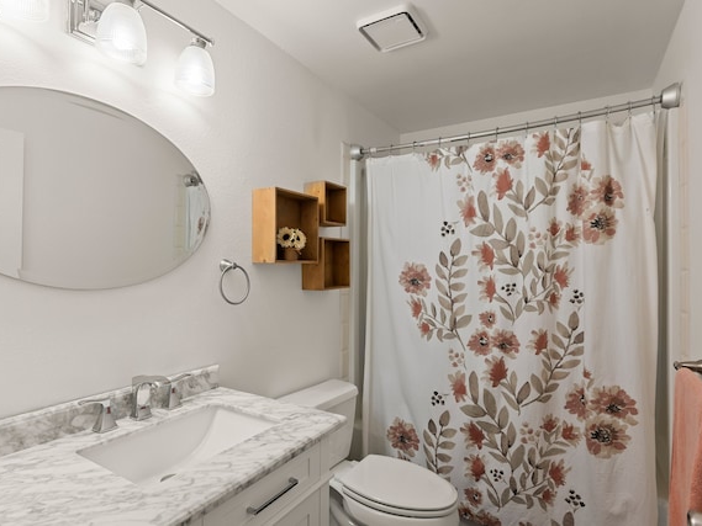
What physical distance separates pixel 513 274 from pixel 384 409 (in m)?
1.00

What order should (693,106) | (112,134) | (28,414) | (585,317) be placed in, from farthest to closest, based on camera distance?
(585,317) → (693,106) → (112,134) → (28,414)

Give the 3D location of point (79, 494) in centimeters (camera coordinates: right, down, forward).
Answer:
(-52, 45, 76)

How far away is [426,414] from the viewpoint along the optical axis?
2096mm

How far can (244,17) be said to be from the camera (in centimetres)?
162

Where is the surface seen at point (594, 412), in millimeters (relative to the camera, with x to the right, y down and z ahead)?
(1023, 629, 1740)

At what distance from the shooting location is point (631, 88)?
223cm

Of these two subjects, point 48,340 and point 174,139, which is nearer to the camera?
point 48,340

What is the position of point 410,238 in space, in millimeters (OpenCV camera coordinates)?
(313, -131, 2166)

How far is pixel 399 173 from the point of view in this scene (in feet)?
7.25

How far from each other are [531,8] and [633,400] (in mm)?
1605

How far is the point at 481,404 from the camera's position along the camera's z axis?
1.95 meters

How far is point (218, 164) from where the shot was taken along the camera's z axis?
1.53m

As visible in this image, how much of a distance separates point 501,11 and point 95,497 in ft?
6.42

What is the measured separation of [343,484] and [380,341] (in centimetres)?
77

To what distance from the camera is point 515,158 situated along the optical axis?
1.92 meters

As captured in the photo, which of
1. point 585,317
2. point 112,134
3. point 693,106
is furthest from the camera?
point 585,317

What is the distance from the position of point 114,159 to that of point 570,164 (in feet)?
5.88

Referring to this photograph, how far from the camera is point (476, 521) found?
1978 millimetres

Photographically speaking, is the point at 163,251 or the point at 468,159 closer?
the point at 163,251

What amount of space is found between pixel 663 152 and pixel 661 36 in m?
0.48

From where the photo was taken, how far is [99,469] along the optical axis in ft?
2.84

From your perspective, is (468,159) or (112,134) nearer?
(112,134)
